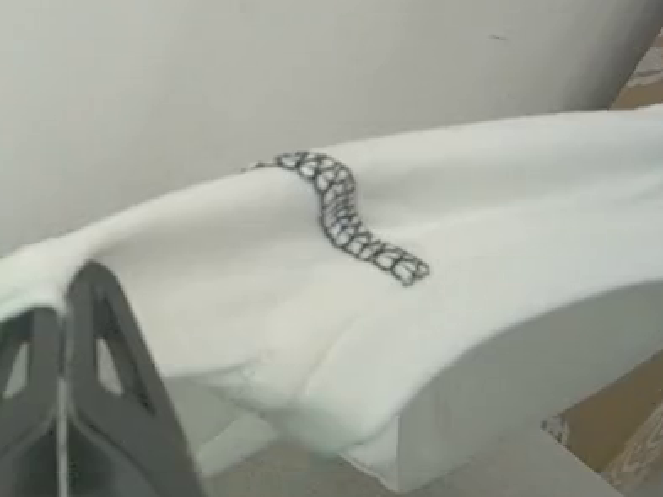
Tell me: the spot at [97, 140] or the spot at [336, 127], which is nearer the camera?
Answer: The spot at [97, 140]
the depth at the spot at [451, 80]?
Answer: 97.7 centimetres
the camera and the spot at [301, 4] more than 43 centimetres apart? Yes or no?
Answer: Yes
Which has more distance from the camera: the spot at [619, 29] or the spot at [299, 88]?
Answer: The spot at [619, 29]
Find the depth of the spot at [532, 96].
Answer: 109.6 centimetres
